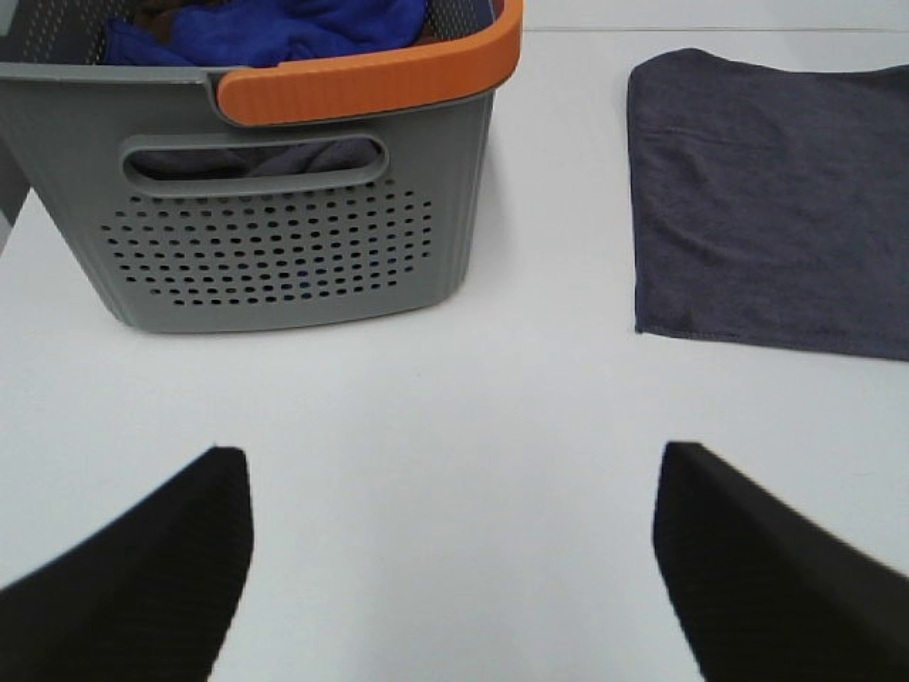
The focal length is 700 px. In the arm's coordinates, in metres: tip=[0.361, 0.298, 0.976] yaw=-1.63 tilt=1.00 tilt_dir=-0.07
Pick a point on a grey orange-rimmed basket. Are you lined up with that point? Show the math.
Grey orange-rimmed basket: pixel (286, 240)
Where the gripper would land if lowered straight down: below the image
Gap right in the image ~ -0.079 m
Gap up in the image ~ 0.206 m
Image right, in the arm's axes = (cos(yaw), sin(yaw)) = (cos(-1.63), sin(-1.63)) = (-0.059, -0.998)
Image up, in the arm's axes = (-sin(yaw), cos(yaw)) = (0.998, -0.059)
Move = gap right * image right + gap up * image up = -0.079 * (-0.059, -0.998) + 0.206 * (0.998, -0.059) = (0.210, 0.067) m
Target = tip + move = (0.361, 0.298) + (0.210, 0.067) = (0.571, 0.365) m
Distance to move = sqrt(0.210**2 + 0.067**2) = 0.220 m
Lined up (within 0.02 m)? 0.220 >= 0.02, so no
